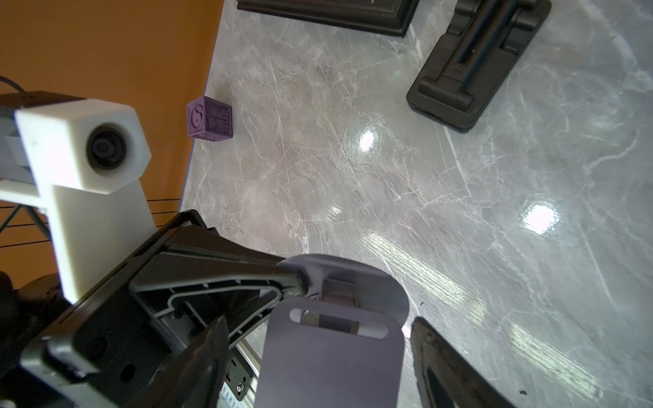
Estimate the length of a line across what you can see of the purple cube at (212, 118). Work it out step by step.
Actual size ≈ 7.6 cm
Endpoints: (187, 119), (232, 118)
Size in the image = √((232 - 187)² + (119 - 118)²) = 45 px
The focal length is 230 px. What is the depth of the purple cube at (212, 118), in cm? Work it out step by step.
Depth = focal length · actual size / size in the image = 230 · 7.6 / 45 = 38.8 cm
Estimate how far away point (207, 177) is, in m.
0.473
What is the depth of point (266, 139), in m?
0.381
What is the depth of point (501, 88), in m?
0.217
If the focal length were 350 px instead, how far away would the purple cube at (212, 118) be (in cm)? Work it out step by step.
Depth = focal length · actual size / size in the image = 350 · 7.6 / 45 = 59.1 cm
